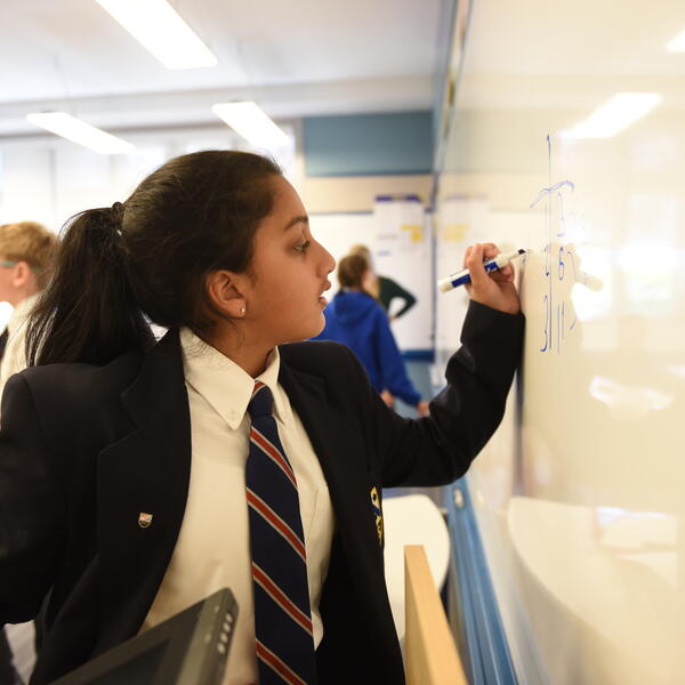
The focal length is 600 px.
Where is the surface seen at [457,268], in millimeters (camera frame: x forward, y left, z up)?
(1924, -368, 236)

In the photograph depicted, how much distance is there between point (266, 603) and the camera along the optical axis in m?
0.77

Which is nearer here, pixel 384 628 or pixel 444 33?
pixel 384 628

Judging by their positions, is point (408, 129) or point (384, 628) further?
point (408, 129)

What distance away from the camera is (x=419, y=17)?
3.56 m

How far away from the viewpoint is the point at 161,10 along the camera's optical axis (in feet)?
8.38

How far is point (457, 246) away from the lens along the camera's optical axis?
6.77 ft

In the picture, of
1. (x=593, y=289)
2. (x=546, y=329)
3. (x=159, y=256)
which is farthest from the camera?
(x=159, y=256)

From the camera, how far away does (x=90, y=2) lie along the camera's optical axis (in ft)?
10.7

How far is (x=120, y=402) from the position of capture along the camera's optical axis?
0.80 meters

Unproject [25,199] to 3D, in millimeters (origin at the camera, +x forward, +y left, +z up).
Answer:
(5828, 3080, 1393)

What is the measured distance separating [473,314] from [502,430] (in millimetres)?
277

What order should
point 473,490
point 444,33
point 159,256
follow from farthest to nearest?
point 444,33 > point 473,490 > point 159,256

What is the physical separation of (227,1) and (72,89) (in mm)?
1972

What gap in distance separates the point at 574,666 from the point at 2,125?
604 centimetres

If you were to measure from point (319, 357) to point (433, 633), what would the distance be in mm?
498

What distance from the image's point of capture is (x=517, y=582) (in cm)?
89

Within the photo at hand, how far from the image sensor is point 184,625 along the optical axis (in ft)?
1.48

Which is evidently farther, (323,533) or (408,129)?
(408,129)

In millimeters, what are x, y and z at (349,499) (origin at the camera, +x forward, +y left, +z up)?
(870, -11, -228)

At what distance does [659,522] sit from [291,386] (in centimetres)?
63

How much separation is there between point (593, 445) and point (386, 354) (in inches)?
106

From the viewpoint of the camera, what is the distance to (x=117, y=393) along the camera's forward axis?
808 millimetres
